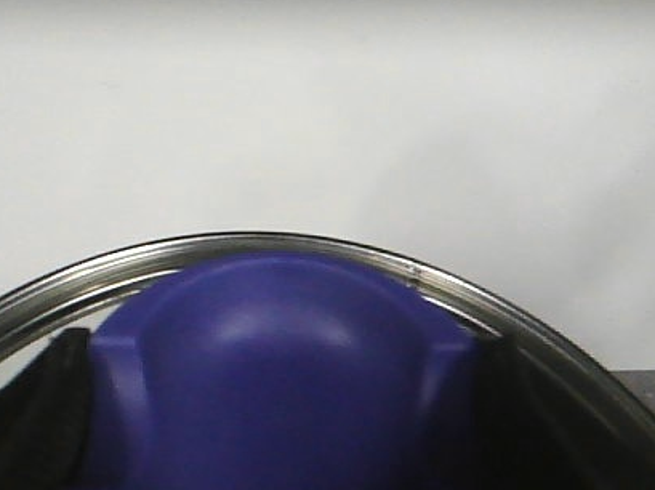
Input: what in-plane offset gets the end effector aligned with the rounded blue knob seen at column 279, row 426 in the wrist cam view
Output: left 0.1 cm, down 0.4 cm
